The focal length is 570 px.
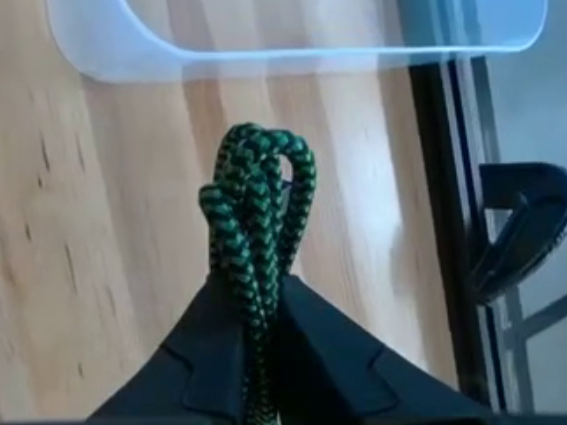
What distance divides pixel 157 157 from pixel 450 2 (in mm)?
169

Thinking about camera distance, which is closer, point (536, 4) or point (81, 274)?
point (81, 274)

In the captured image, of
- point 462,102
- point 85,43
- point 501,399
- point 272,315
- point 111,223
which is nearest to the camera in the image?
point 272,315

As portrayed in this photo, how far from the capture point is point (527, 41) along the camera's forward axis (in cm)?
26.8

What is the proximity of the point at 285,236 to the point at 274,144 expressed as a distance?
0.02m

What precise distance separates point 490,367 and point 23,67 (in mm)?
301

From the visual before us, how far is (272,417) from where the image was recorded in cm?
9.3

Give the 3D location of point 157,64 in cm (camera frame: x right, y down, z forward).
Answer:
(-4.1, -4.8, 17.7)

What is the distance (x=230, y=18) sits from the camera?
255mm

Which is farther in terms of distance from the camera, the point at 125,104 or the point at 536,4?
the point at 536,4

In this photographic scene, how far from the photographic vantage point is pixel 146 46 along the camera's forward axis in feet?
0.54

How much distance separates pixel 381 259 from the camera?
0.32 meters

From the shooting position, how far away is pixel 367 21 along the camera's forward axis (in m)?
0.30

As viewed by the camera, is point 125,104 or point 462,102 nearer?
point 125,104

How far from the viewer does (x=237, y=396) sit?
6.5 cm

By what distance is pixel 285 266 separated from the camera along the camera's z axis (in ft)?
0.33

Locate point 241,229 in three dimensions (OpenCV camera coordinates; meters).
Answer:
(-0.007, 0.003, 0.093)

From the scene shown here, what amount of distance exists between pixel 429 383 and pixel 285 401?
2.7 cm

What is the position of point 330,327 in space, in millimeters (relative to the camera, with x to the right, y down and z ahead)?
(6, 16, 82)

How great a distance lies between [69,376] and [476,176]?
0.24 m

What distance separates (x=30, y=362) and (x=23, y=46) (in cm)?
12.0

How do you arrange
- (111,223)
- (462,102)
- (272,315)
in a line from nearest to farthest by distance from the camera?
(272,315) < (111,223) < (462,102)

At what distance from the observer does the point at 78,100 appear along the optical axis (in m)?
0.21
